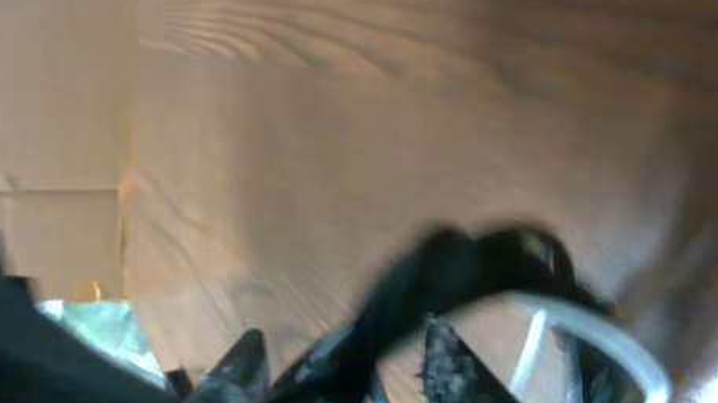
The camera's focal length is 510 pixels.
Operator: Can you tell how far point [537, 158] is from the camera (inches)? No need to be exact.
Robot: 8 in
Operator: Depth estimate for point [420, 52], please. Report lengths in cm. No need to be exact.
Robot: 26 cm
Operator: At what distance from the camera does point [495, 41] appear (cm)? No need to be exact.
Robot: 22 cm
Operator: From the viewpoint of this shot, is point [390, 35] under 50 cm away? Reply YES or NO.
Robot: YES
